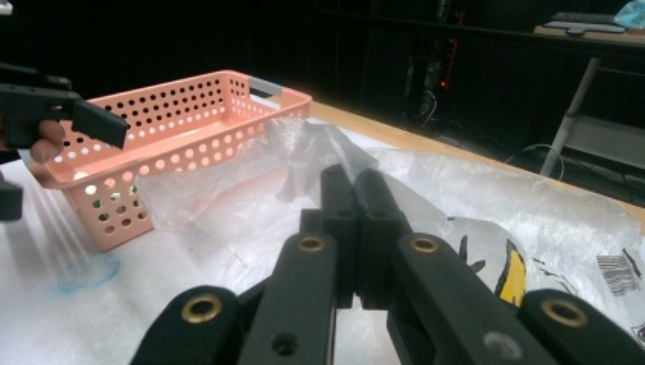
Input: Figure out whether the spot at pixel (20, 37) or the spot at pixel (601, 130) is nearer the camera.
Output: spot at pixel (20, 37)
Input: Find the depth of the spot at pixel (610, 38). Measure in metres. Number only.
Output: 0.85
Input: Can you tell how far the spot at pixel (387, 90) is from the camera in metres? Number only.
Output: 1.68
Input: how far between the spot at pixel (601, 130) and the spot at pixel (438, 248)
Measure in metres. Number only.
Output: 1.67
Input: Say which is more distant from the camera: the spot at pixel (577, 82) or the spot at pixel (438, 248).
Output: spot at pixel (577, 82)
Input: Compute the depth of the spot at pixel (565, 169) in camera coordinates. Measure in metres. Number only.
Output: 1.50
